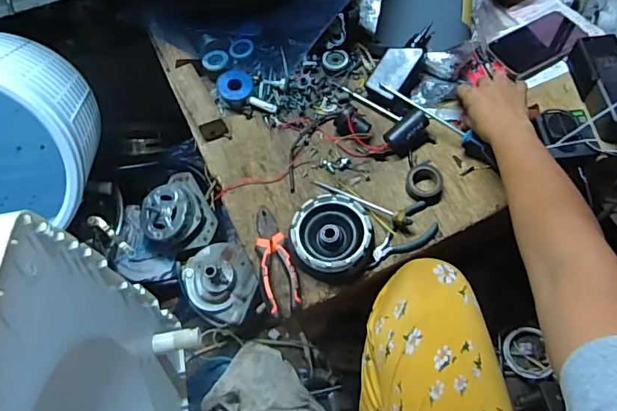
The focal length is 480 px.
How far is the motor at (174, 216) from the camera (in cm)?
95.3
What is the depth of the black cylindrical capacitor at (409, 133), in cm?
69.3
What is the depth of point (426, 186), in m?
0.652
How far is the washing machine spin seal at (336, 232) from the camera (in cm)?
62.2
